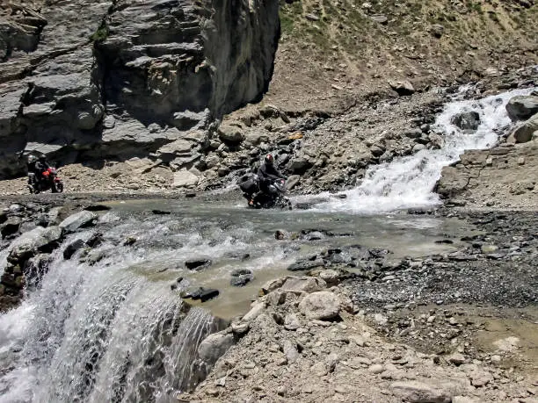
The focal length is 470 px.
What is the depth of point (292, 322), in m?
6.375
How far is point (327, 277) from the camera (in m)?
8.070
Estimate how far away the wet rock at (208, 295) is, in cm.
810.9
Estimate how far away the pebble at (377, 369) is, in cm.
530.5
